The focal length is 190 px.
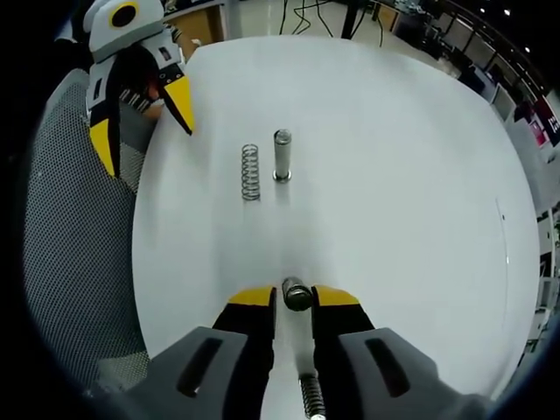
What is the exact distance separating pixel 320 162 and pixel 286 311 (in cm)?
13.8

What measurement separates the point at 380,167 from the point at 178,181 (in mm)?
211

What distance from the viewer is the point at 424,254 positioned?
0.478 feet

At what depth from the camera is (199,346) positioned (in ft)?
0.15

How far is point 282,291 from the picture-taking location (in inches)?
5.34

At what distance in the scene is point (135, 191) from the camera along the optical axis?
0.568 ft

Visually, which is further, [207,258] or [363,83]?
[363,83]

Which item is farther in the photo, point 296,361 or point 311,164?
point 311,164

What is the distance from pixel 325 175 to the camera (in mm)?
170

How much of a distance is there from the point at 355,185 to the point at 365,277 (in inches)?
3.35

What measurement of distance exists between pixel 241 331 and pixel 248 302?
0.078ft

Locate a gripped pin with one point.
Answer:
(297, 293)

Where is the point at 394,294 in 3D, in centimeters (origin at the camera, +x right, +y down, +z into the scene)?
(9.9, 8.0, 13.4)

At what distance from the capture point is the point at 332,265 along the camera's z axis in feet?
0.47

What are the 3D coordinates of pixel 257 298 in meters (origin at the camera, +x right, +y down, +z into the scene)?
(-0.015, 0.050, 0.092)

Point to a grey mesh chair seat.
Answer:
(71, 263)

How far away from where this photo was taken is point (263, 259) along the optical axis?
0.471 ft

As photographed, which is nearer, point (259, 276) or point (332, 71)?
point (259, 276)

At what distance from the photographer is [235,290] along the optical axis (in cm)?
13.5
